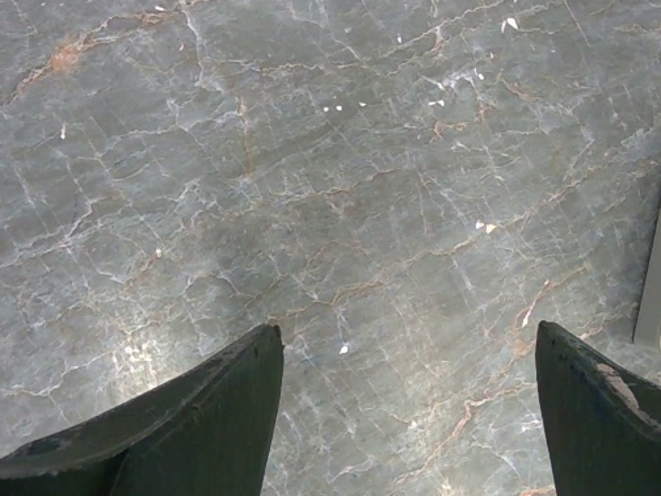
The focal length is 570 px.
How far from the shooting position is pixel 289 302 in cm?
30.6

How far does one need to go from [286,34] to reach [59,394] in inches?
8.43

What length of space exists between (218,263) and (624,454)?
0.246 m

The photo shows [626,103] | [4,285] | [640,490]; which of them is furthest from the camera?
[626,103]

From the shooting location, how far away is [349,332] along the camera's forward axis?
310 millimetres

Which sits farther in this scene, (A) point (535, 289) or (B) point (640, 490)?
(A) point (535, 289)

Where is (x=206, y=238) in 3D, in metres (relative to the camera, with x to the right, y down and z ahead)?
(-0.062, -0.005, 0.302)

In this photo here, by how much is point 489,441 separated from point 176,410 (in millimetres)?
270

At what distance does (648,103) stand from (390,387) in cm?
25.3

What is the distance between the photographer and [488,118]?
13.09 inches

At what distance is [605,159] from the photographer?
1.130 ft

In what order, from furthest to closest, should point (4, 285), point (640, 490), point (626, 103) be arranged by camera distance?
1. point (626, 103)
2. point (4, 285)
3. point (640, 490)

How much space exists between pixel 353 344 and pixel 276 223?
0.077m

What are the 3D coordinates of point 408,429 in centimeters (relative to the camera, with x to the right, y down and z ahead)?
(4.4, 10.2, 31.1)

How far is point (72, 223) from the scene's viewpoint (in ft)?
0.960

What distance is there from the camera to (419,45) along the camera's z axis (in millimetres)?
329

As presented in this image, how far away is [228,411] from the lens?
0.352 feet

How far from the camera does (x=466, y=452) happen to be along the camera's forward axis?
316 mm

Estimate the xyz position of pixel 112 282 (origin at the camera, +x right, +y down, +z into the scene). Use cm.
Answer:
(-10.5, 1.7, 29.3)

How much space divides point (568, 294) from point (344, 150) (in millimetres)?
162

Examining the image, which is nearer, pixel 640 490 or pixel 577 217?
pixel 640 490

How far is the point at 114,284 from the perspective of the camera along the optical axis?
29.4 centimetres

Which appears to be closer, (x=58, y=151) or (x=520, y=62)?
(x=58, y=151)
